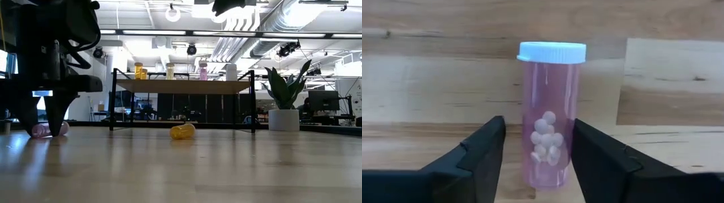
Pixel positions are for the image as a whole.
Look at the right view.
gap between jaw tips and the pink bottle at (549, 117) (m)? About 0.022 meters from the pink bottle at (549, 117).
